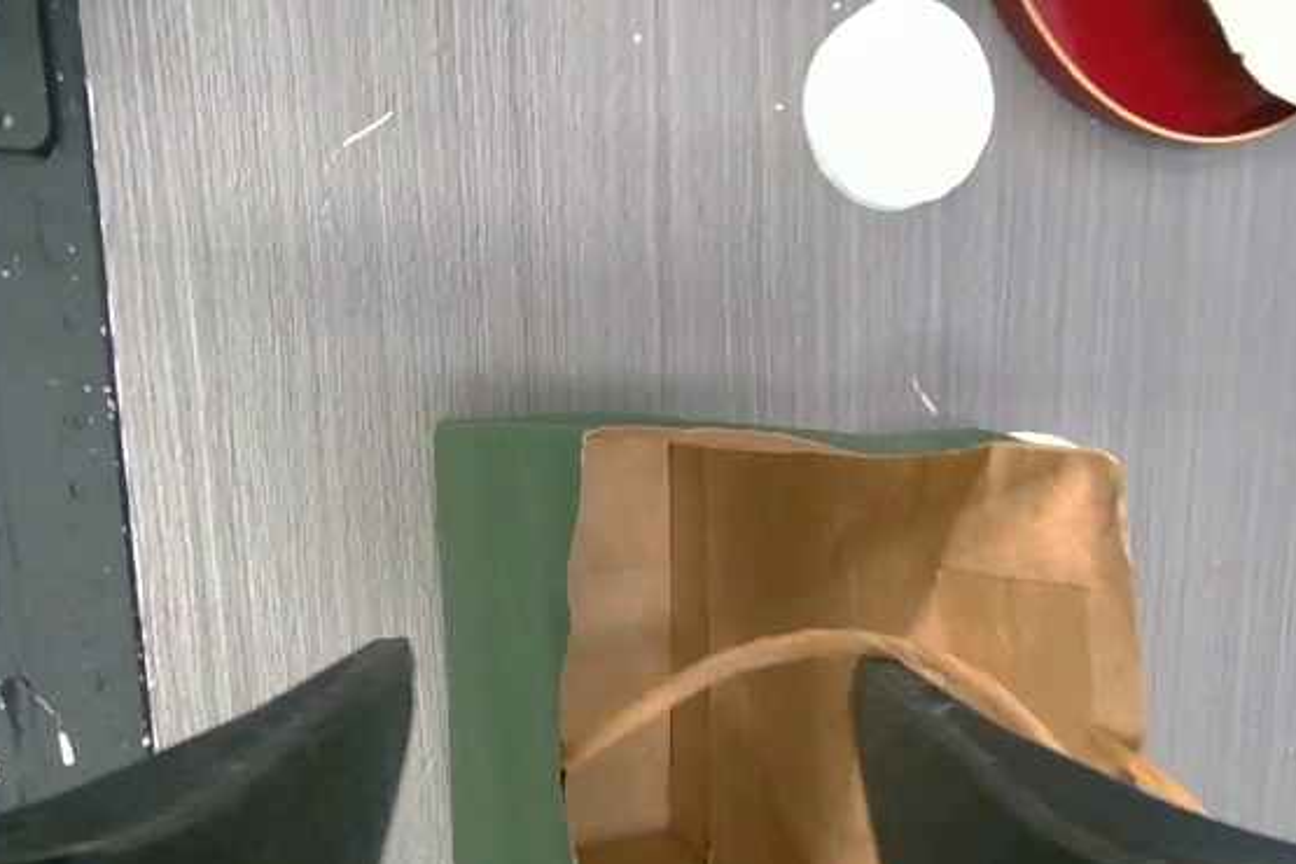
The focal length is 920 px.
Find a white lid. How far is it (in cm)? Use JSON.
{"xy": [900, 92], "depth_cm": 41.3}
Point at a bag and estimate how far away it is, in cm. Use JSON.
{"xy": [612, 554], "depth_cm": 43.3}
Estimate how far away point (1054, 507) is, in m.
0.20
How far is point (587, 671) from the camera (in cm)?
43.9
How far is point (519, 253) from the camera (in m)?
0.40
